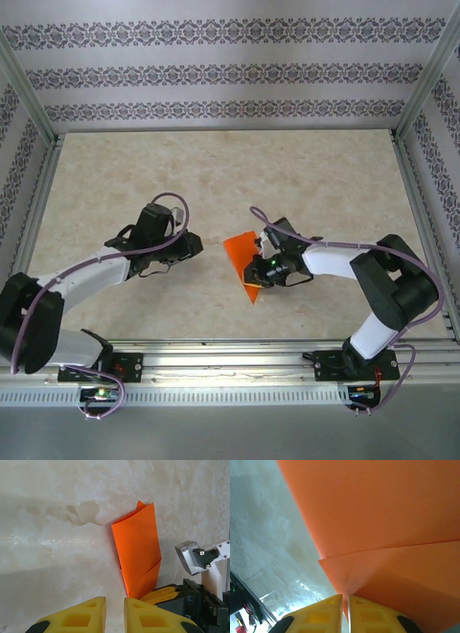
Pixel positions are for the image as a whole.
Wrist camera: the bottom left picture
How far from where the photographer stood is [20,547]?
0.437 ft

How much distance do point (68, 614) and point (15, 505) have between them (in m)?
0.11

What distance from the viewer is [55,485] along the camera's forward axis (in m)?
0.15

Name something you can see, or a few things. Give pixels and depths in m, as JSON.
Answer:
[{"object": "folded paper", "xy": [138, 545], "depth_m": 0.227}]

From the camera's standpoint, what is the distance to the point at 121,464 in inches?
8.04

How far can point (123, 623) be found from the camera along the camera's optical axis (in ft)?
0.73

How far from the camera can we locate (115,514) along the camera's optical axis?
202 millimetres

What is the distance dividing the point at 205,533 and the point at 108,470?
0.34m

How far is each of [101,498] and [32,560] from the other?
0.10 meters

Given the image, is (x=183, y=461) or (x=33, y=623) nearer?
(x=33, y=623)

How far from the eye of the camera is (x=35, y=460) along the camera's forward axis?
0.450 ft

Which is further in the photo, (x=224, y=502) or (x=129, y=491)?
(x=224, y=502)

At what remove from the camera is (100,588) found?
19.3 centimetres

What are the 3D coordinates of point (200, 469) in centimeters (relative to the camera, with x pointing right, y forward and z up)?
(19.7, 36.8, 17.7)

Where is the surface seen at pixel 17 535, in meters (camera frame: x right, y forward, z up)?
(-0.081, 0.131, 0.009)

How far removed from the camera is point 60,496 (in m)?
0.15

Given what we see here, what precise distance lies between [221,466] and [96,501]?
479mm
